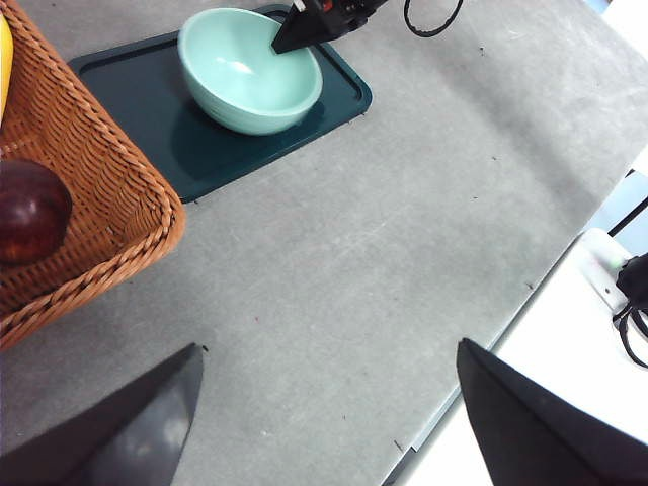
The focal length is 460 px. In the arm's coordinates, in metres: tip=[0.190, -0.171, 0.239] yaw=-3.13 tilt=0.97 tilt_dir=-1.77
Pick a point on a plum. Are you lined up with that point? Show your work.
Plum: at (31, 207)
Where the gripper would land, going straight down: (237, 468)
Offset right in the picture ≈ -0.143 m
Offset up in the picture ≈ 0.124 m
Picture right, in the arm's axes = (cos(yaw), sin(yaw)) = (cos(-3.13), sin(-3.13)) = (-1.000, -0.012)
Picture up, in the arm's axes = (-sin(yaw), cos(yaw)) = (0.012, -1.000)
Move = offset right × picture right + offset up × picture up = -0.143 × (-1.000, -0.012) + 0.124 × (0.012, -1.000) = (0.144, -0.122) m
Target = tip + move = (0.190, -0.171) + (0.144, -0.122) = (0.334, -0.293) m
Length of the move = √(0.144² + (-0.122)²) = 0.189 m
Lined up (within 0.02 m)? 0.189 ≥ 0.02, so no
